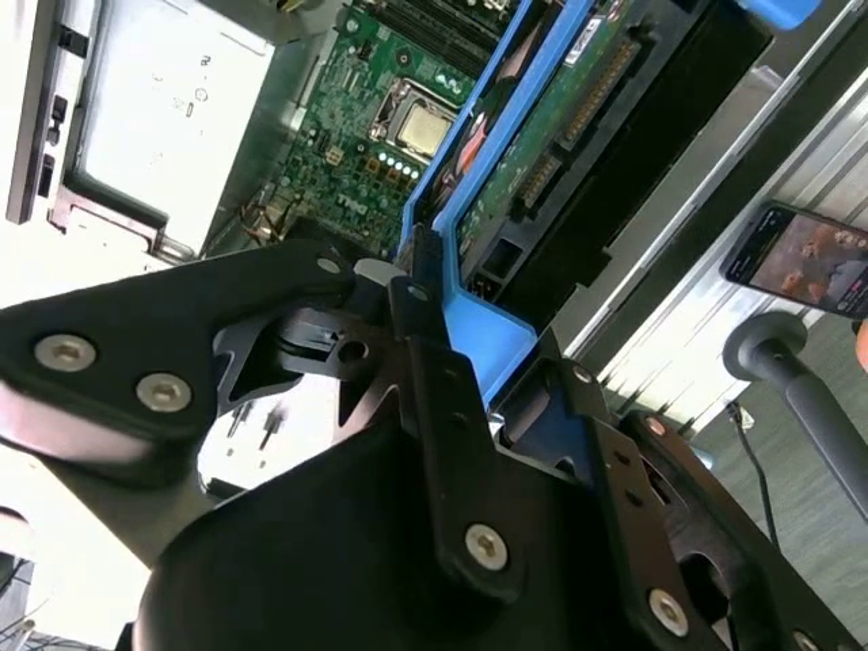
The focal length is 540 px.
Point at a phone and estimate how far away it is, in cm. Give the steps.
Pixel: (794, 254)
Opposite edges: (792, 299), (818, 216)
Size in pixels = sqrt((818 - 792)^2 + (299 - 216)^2) = 87 px
Real size: about 8.0 cm
Depth = focal length * real size / size in pixels = 540 * 8.0 / 87 = 49.7 cm
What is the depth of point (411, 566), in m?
0.065
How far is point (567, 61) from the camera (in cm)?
13.3
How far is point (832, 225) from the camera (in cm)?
46.6
